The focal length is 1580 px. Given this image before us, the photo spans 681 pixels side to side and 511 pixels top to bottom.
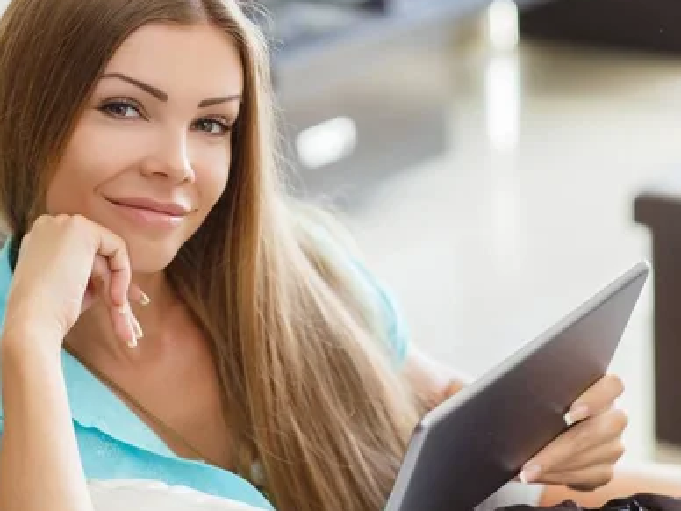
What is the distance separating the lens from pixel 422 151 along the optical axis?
422cm

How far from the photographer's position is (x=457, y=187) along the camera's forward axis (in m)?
4.06

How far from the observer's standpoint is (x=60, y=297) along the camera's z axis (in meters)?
1.22

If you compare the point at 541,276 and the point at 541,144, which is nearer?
the point at 541,276

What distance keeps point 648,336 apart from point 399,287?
23.4 inches

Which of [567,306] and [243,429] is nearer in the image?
[243,429]

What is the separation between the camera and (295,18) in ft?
12.7

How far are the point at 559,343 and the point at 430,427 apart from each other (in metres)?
0.23

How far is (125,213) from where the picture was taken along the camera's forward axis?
1.35 metres

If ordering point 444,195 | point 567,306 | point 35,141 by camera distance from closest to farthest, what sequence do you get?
1. point 35,141
2. point 567,306
3. point 444,195

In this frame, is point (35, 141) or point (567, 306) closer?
point (35, 141)

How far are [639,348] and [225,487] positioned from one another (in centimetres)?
190

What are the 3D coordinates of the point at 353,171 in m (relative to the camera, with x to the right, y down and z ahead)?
(0.03, -0.22, 4.07)

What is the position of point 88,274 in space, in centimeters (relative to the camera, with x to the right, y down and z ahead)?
(-20, 2, 125)

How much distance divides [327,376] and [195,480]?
0.21 metres

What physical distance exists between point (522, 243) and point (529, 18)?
1.85 m

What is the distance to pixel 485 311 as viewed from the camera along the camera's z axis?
11.0 ft

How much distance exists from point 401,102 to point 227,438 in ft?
9.93

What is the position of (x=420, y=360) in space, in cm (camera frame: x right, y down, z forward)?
(9, 11, 171)

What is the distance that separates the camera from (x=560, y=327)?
120 cm

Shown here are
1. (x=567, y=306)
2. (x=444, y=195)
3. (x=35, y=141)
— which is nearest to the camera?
(x=35, y=141)

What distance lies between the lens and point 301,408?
148 cm

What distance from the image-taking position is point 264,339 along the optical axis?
149 centimetres
